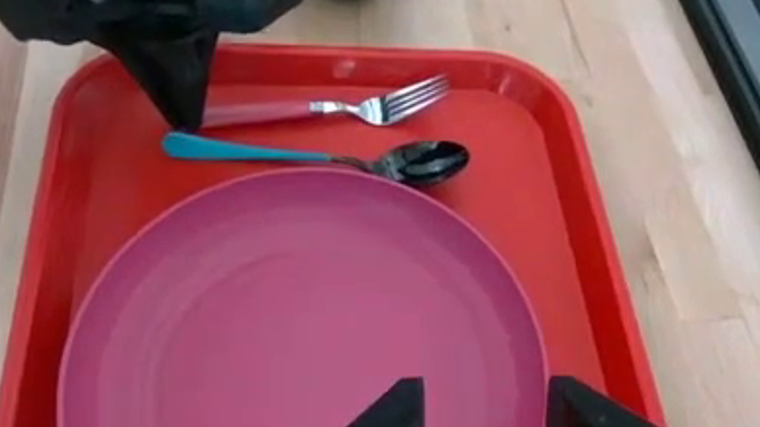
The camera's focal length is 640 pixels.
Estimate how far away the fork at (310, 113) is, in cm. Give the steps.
True span ≈ 16.3 cm
Endpoints: (210, 127), (441, 97)
Span in the image = √((441 - 210)² + (127 - 97)²) = 233 px
Depth = focal length × true span / span in the image = 640 × 16.3 / 233 = 44.8 cm
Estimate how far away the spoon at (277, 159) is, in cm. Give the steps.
True span ≈ 19.3 cm
Endpoints: (168, 156), (464, 165)
Span in the image = √((464 - 168)² + (165 - 156)²) = 296 px
Depth = focal length × true span / span in the image = 640 × 19.3 / 296 = 41.7 cm
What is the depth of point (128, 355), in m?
0.333
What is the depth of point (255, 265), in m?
0.373
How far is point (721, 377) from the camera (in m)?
0.400
